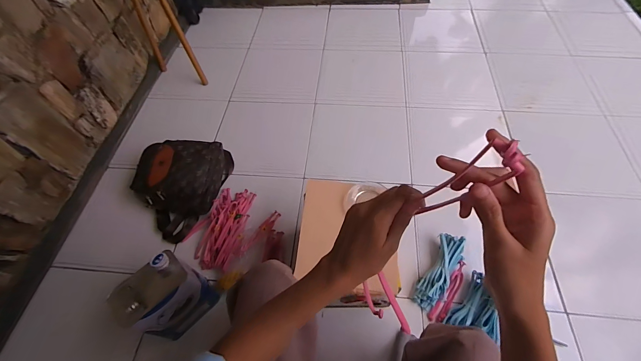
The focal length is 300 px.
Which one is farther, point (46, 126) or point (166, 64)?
point (166, 64)

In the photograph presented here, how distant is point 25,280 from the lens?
86.2 cm

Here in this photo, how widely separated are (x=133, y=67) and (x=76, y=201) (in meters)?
0.586

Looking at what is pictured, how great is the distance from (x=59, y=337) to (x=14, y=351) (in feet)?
0.369

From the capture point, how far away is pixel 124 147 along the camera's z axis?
1173mm

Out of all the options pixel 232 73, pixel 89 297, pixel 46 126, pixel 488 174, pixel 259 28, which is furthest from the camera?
pixel 259 28

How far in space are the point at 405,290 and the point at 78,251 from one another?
3.471 feet

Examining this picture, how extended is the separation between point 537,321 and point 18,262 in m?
1.187

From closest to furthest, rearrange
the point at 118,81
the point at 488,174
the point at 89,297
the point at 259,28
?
1. the point at 488,174
2. the point at 89,297
3. the point at 118,81
4. the point at 259,28

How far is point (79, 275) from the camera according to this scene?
999mm

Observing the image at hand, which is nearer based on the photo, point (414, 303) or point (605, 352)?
point (414, 303)

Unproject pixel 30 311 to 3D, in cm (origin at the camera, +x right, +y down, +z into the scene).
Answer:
(-83.7, 37.7, 87.8)

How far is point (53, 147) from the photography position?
3.128 feet

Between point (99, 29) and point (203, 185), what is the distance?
0.725m

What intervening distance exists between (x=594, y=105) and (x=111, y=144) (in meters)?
1.874

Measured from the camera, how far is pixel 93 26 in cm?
109.0

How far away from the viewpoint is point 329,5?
1.685m

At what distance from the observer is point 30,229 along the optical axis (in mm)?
884

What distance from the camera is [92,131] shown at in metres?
1.083

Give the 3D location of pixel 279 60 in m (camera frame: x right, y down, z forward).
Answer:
(-0.193, -0.568, 1.442)

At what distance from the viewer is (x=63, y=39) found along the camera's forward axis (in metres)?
0.981

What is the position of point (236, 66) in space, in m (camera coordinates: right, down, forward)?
(-0.391, -0.528, 1.412)

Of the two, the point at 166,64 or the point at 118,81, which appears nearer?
the point at 118,81
